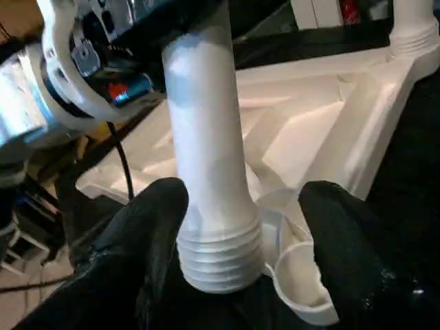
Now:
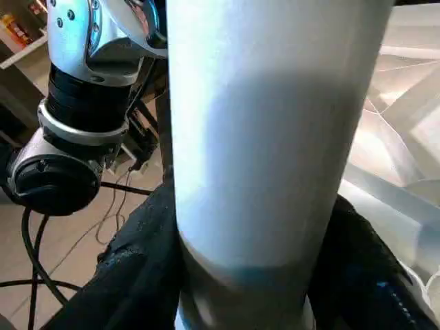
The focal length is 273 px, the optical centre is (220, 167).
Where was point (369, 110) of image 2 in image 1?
hidden
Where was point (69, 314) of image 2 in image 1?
on the gripper
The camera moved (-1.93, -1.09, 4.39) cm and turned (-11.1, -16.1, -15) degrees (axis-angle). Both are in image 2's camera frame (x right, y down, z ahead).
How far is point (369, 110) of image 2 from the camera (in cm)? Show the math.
In image 1: hidden, so can't triangulate
Depth ≈ 35.8 cm
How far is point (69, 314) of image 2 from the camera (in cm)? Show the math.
In image 1: it moves with the camera, so can't triangulate
Depth ≈ 4.8 cm
